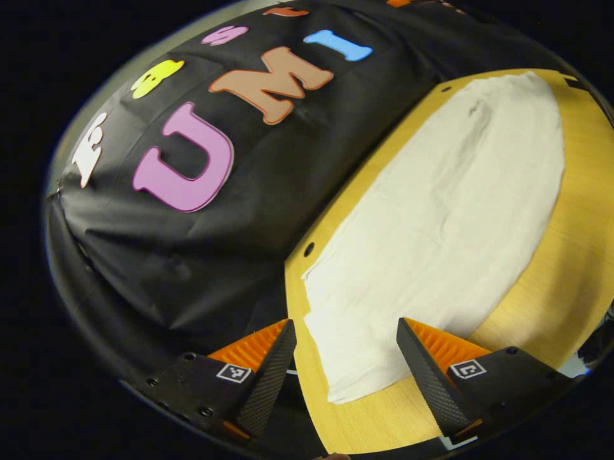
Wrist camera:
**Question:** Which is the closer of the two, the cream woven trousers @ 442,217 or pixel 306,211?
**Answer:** Going with the cream woven trousers @ 442,217.

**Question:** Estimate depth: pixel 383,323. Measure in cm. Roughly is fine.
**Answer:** It's roughly 23 cm from the lens.

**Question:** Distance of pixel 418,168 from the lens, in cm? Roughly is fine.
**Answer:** That's 35 cm.

